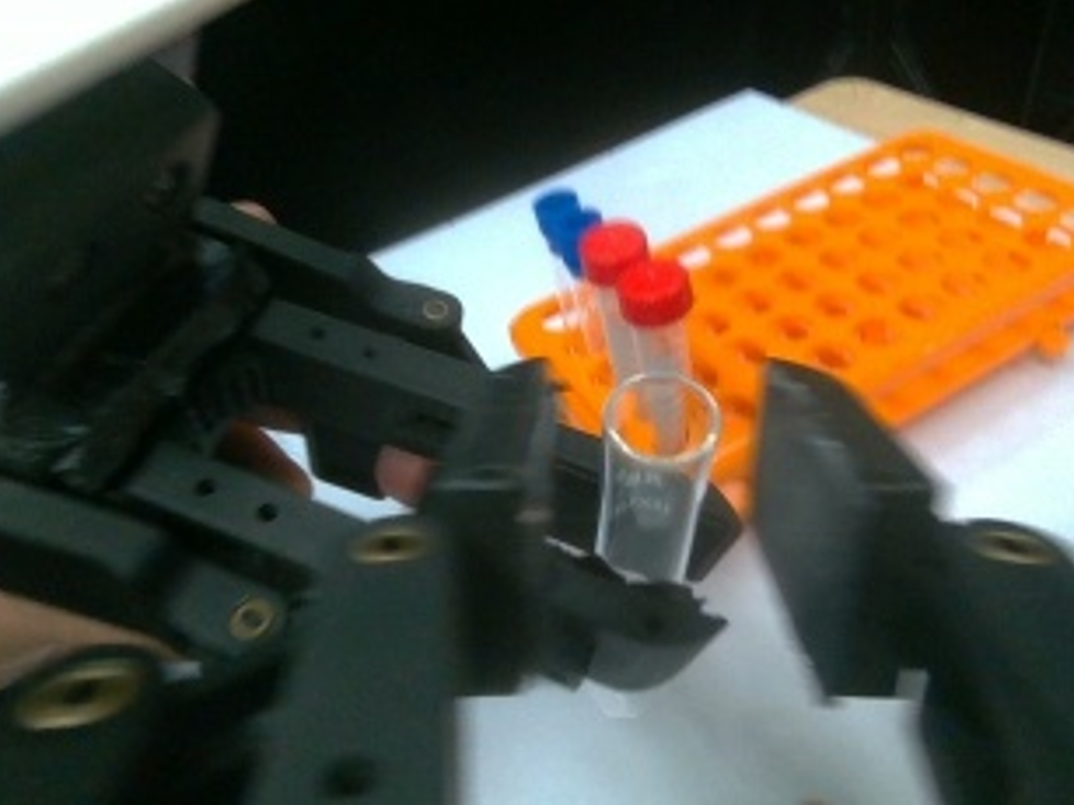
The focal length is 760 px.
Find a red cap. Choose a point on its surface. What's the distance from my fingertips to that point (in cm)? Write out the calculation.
Where the fingertips would meet: at (639, 428), depth ~ 11.2 cm
Red cap: at (655, 292), depth ~ 20.6 cm
Forward = object depth - fingertip depth = 20.6 - 11.2 = 9.4 cm
Right of the fingertips ~ 1.2 cm
Down from the fingertips ~ -3.1 cm
Total distance = sqrt(forward**2 + right**2 + down**2) = sqrt(9.4**2 + 1.2**2 + (-3.1)**2) = 10.0 cm
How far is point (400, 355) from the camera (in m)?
0.14
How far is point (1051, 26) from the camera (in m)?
1.29
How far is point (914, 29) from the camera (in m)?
1.42
